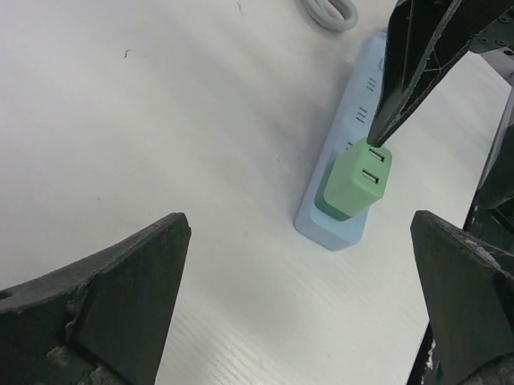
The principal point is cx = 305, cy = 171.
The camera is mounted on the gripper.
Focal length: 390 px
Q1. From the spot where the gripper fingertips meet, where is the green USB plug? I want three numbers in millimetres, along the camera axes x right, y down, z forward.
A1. [31, -9, 85]

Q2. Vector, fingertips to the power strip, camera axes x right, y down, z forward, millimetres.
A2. [23, 24, 112]

